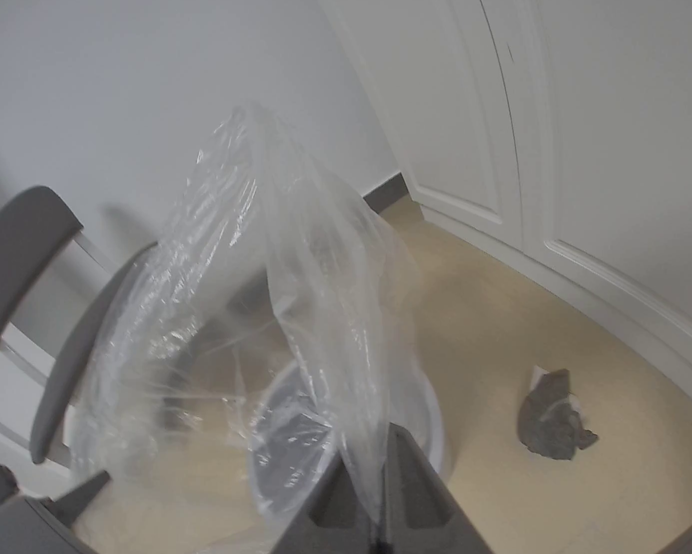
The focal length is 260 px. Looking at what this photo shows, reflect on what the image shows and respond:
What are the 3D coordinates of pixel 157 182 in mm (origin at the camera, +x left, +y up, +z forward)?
(548, 277, 642)

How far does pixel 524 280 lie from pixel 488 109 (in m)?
0.36

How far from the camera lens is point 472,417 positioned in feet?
1.19

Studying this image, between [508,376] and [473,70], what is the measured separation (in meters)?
0.49

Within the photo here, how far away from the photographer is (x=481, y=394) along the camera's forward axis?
380 mm

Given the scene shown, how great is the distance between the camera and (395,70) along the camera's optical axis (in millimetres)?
407

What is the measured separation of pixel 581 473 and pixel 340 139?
98.7 centimetres

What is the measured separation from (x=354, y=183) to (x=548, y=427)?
0.85m

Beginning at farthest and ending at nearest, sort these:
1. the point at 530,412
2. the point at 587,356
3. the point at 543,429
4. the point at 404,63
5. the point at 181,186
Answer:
the point at 181,186 > the point at 404,63 > the point at 587,356 > the point at 530,412 > the point at 543,429

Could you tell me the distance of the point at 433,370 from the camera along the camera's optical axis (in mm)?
458

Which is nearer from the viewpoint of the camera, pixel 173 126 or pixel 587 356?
pixel 587 356

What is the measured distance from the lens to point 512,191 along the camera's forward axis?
0.36 meters

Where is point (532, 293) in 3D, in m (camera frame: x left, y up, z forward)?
(-0.385, -0.029, 0.452)

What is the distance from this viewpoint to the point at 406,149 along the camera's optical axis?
22.95 inches

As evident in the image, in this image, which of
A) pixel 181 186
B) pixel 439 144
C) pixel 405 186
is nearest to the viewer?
pixel 439 144

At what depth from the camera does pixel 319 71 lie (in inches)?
25.82

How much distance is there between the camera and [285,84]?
2.117ft

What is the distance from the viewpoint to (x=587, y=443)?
0.20 meters

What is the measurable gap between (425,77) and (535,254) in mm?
370

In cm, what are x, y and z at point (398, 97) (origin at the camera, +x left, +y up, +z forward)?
(-10.0, 37.0, 46.5)

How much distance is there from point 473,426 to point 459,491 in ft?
0.35

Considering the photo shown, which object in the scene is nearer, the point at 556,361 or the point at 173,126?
the point at 556,361

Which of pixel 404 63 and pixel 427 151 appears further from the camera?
pixel 427 151
